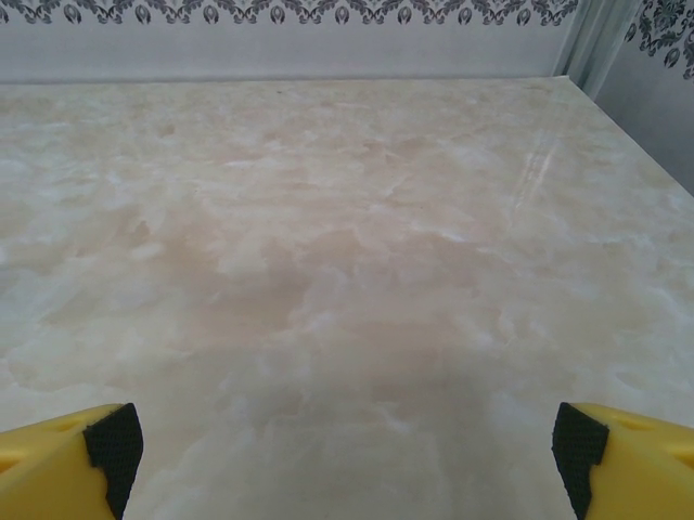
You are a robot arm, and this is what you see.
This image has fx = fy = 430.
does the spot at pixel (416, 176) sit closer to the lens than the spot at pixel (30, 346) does no
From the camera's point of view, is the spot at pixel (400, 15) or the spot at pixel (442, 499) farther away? the spot at pixel (400, 15)
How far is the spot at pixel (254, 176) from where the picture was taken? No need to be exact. 0.29 meters
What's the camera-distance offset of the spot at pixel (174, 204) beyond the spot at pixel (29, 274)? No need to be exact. 0.04 meters
